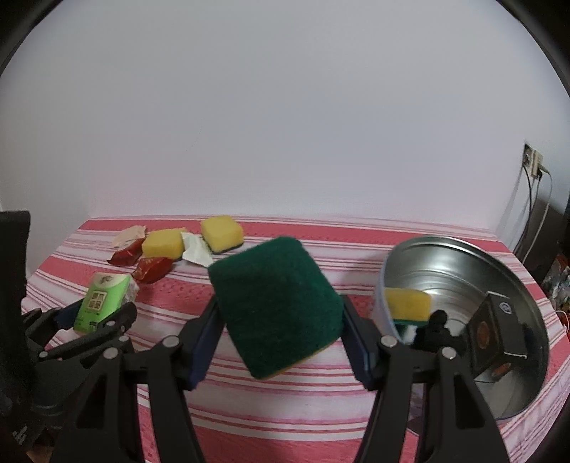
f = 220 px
To get to the sponge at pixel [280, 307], must the green packet move right or left in the picture?
Answer: right
To get to the green packet, must the metal bucket at pixel [450, 269] move right or left in the picture?
Answer: left
in terms of distance from the camera, is the metal bucket at pixel [450, 269] farther or closer than the sponge?
Answer: farther
camera-relative depth of the metal bucket at pixel [450, 269] versus the green packet: farther or closer?
Answer: farther
is a 10 centimetres opening between the fingers wide enough for the sponge?
Answer: yes
